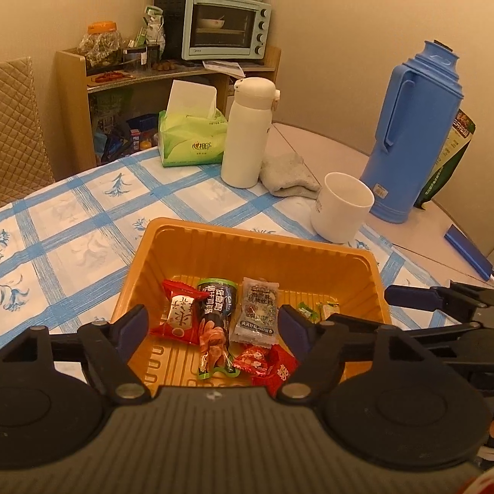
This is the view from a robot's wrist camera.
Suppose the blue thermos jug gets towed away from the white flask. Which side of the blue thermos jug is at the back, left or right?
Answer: left
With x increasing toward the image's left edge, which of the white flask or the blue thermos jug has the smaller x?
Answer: the blue thermos jug
